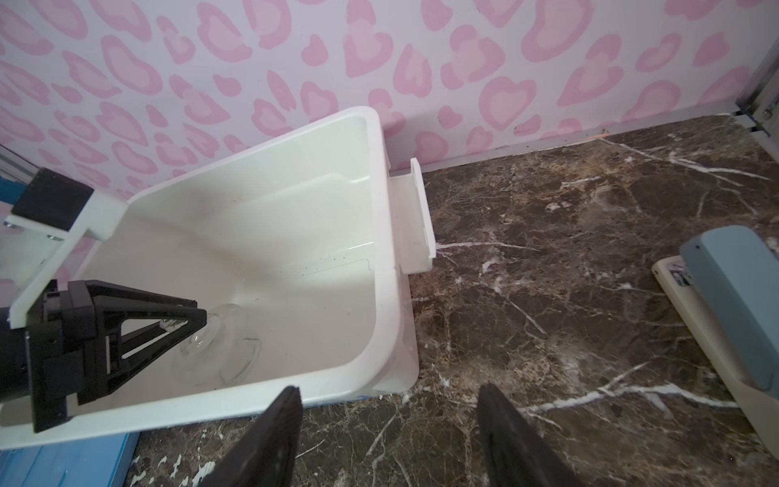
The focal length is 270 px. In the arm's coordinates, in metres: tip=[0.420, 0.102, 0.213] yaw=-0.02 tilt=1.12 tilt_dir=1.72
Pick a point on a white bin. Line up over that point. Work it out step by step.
White bin: at (290, 232)
Where the gripper would land: (457, 434)
Error right in the picture: about -0.171 m
Error up in the picture: about 0.206 m
Picture right, in the arm's axes = (cos(yaw), sin(yaw)) = (cos(-0.02), sin(-0.02)) = (1.000, -0.020)
Picture up, in the arm's axes = (-sin(yaw), cos(yaw)) = (0.020, 1.000)
Move = error right * picture right + error up * picture up = -0.171 * (1.000, -0.020) + 0.206 * (0.020, 1.000) = (-0.167, 0.209) m
New position = tip + move = (0.420, 0.102) + (-0.167, 0.209) = (0.253, 0.311) m
Distance to move = sqrt((-0.167)^2 + 0.209^2) = 0.268 m
Lined up before the move (within 0.02 m)? 0.268 >= 0.02, so no
